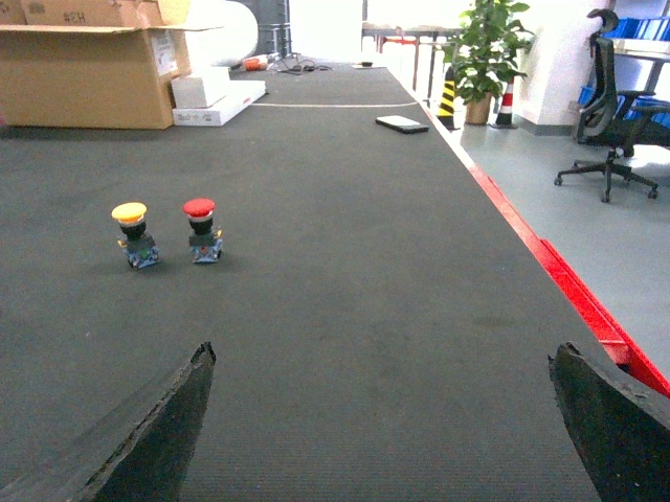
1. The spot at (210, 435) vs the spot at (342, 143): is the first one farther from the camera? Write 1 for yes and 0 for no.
0
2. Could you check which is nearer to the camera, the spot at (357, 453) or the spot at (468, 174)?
the spot at (357, 453)
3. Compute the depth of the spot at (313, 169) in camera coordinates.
34.9 in
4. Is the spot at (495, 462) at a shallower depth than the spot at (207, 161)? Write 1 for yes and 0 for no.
1
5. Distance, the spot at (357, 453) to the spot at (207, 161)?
30.3 in
